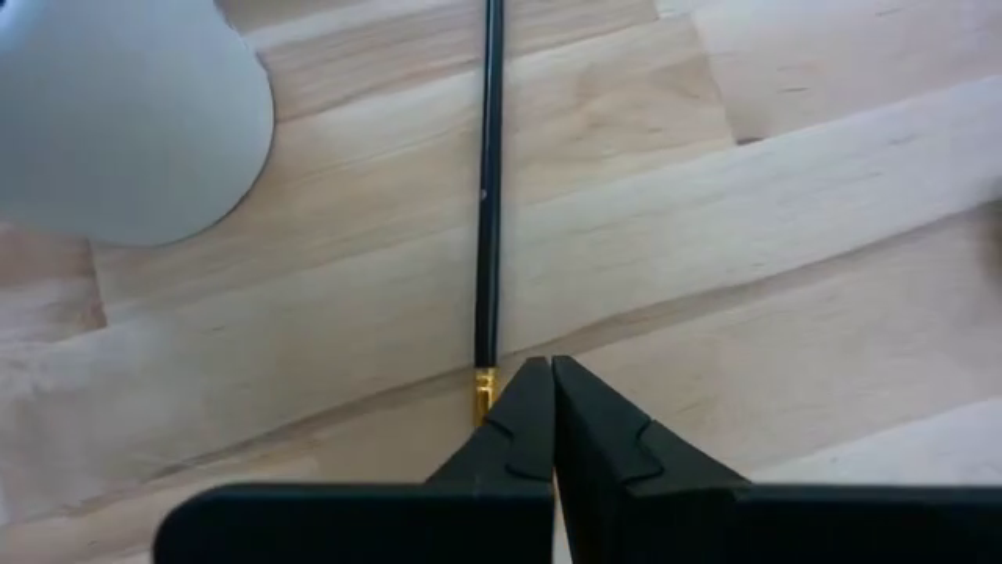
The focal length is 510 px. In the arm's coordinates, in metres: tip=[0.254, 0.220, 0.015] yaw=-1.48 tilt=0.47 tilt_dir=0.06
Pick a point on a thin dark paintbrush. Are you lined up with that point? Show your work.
Thin dark paintbrush: pixel (489, 234)
Spot straight below the gripper: (540, 369)
Error right in the image ≈ -0.014 m
Error up in the image ≈ 0.039 m
Image right, in the arm's axes = (cos(yaw), sin(yaw)) = (cos(-1.48), sin(-1.48)) = (0.091, -0.996)
Image up, in the arm's axes = (-sin(yaw), cos(yaw)) = (0.996, 0.091)
Move = error right · image right + error up · image up = -0.014 · (0.091, -0.996) + 0.039 · (0.996, 0.091) = (0.038, 0.017) m
Goal = tip + move = (0.254, 0.220) + (0.038, 0.017) = (0.292, 0.237) m
Distance to move = √(0.038² + 0.017²) = 0.042 m
Lined up (within 0.02 m)? 0.042 ≥ 0.02, so no
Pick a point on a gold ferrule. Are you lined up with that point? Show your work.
Gold ferrule: pixel (486, 375)
Spot straight below the gripper: (540, 369)
Error right in the image ≈ -0.015 m
Error up in the image ≈ -0.001 m
Image right, in the arm's axes = (cos(yaw), sin(yaw)) = (cos(-1.48), sin(-1.48)) = (0.091, -0.996)
Image up, in the arm's axes = (-sin(yaw), cos(yaw)) = (0.996, 0.091)
Move = error right · image right + error up · image up = -0.015 · (0.091, -0.996) + (-0.001) · (0.996, 0.091) = (-0.002, 0.015) m
Goal = tip + move = (0.254, 0.220) + (-0.002, 0.015) = (0.252, 0.235) m
Distance to move = √((-0.002)² + 0.015²) = 0.015 m
Lined up (within 0.02 m)? 0.015 < 0.02, so yes
